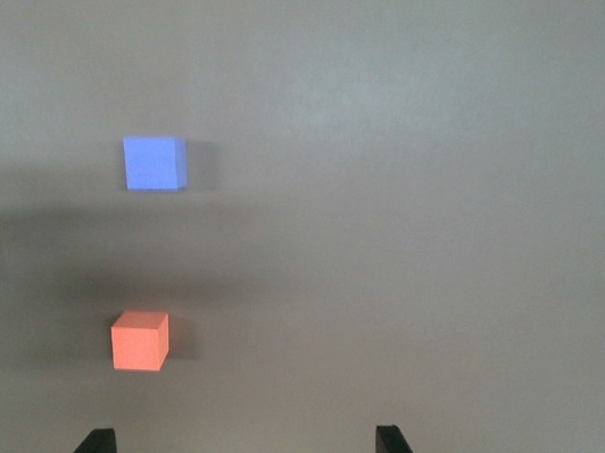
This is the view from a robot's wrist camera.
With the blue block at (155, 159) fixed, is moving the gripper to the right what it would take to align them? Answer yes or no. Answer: No
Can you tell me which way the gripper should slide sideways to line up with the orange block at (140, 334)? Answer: left
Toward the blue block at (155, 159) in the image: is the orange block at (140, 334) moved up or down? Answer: up
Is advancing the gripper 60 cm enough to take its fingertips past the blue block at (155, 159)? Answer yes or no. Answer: Yes
